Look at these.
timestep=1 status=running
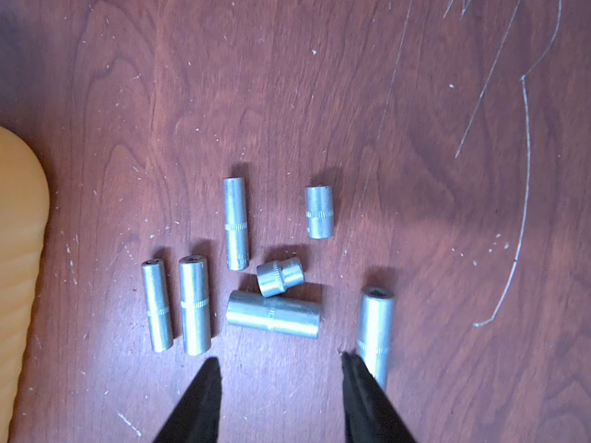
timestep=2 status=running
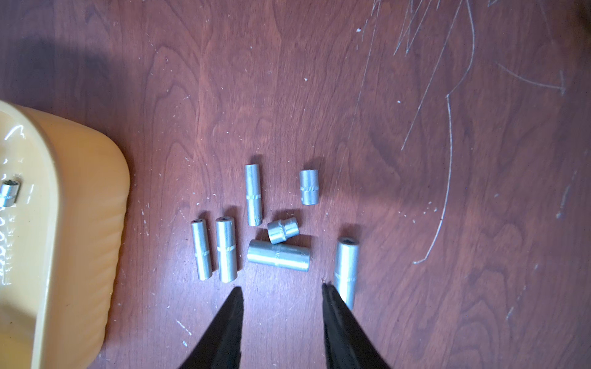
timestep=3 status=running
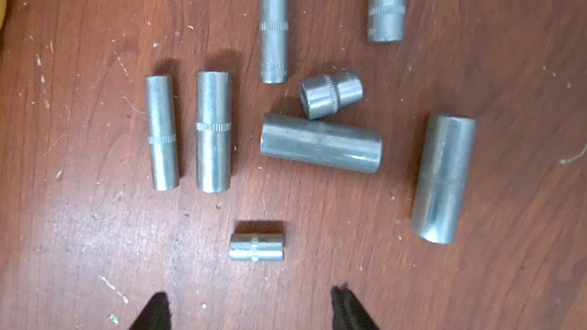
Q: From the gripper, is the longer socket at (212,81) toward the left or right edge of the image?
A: left
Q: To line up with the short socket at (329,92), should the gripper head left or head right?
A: right
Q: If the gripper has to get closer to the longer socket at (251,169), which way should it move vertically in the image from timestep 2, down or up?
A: up
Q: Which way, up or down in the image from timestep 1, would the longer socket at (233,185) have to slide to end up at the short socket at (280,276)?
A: down
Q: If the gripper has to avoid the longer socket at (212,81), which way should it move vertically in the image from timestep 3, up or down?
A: down
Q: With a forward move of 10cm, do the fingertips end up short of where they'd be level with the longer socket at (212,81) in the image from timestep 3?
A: No
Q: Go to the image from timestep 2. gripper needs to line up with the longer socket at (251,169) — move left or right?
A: left
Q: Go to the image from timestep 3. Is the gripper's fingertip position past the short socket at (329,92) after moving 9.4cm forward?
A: Yes
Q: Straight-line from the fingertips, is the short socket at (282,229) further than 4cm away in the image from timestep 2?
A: Yes
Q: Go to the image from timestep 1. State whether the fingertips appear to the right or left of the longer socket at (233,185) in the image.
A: right
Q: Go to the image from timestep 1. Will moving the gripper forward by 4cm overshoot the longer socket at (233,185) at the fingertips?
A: No
